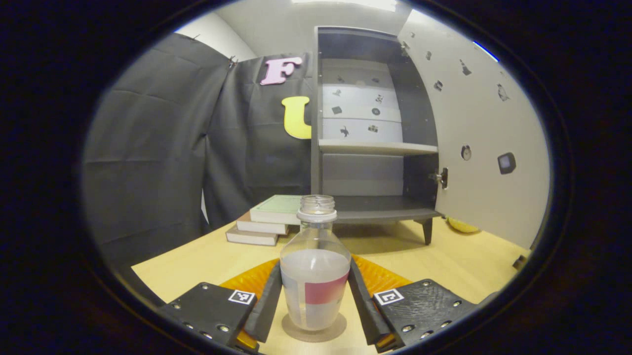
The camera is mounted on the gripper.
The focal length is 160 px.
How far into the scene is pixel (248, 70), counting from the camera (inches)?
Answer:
Estimated at 33.7 in.
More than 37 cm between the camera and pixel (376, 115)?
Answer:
Yep.
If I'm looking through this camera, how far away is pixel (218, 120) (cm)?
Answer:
Depth: 84.5 cm.
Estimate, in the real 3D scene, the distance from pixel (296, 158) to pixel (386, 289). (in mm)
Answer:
Approximately 829 mm.
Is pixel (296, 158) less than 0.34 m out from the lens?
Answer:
Nope.
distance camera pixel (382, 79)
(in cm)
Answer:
Estimated at 60.6 cm.
